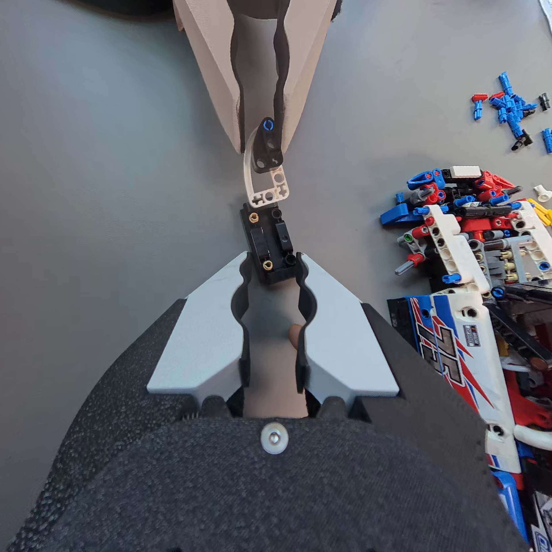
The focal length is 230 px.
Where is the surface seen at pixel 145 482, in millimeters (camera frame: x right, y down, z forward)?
(-24, 39, 43)

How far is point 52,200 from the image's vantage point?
0.444 feet

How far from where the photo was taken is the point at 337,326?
8.3 cm

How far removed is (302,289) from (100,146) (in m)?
0.155

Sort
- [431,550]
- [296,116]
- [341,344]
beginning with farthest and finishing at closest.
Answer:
1. [296,116]
2. [341,344]
3. [431,550]

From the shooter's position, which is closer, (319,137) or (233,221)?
(233,221)

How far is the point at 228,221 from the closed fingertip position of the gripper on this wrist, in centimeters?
3.9

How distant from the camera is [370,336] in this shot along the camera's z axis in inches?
3.09

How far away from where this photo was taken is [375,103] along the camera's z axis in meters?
0.194

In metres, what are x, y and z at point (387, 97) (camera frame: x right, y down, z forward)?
(0.095, -0.153, 0.198)

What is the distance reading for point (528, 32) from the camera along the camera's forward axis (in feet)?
0.813

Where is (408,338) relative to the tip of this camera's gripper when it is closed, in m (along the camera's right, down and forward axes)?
(0.095, 0.059, 0.014)

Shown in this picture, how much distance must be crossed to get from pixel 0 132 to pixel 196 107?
0.371 ft

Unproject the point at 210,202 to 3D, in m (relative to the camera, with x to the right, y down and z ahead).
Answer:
(-0.044, -0.049, 0.155)

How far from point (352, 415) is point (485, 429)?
0.385 feet

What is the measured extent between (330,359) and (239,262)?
68 mm

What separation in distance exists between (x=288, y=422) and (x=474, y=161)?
272 millimetres

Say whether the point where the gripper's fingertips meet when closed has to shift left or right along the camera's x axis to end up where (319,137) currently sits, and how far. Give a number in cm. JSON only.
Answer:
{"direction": "right", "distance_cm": 3.4}

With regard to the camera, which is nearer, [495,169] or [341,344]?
[341,344]

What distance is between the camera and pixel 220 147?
0.161 metres

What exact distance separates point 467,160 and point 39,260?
0.328 meters

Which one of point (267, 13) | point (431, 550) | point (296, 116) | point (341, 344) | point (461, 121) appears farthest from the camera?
point (461, 121)

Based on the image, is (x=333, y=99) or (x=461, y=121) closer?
(x=333, y=99)

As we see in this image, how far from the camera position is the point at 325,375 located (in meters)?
0.068

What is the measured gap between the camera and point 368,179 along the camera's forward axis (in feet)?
0.601

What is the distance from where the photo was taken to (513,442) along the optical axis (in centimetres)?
12.3

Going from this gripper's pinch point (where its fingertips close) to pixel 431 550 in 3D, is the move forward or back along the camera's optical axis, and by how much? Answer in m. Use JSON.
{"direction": "back", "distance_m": 0.116}
